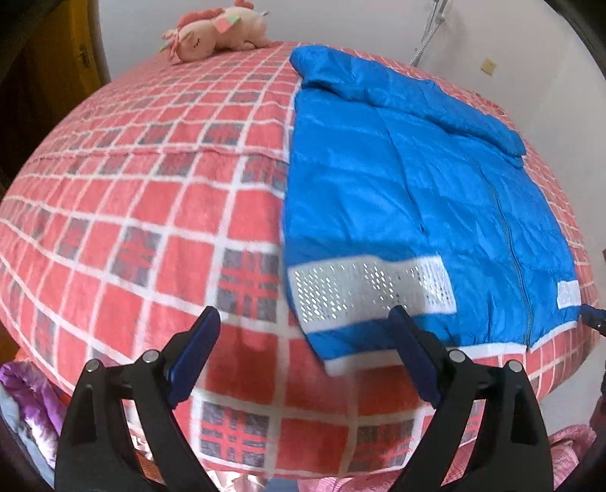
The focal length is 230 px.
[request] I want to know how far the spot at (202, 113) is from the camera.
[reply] 236 mm
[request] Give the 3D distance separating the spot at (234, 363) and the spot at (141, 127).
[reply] 304 mm
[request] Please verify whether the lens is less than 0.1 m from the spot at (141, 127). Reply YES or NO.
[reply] NO
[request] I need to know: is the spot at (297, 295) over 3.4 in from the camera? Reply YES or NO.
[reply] YES
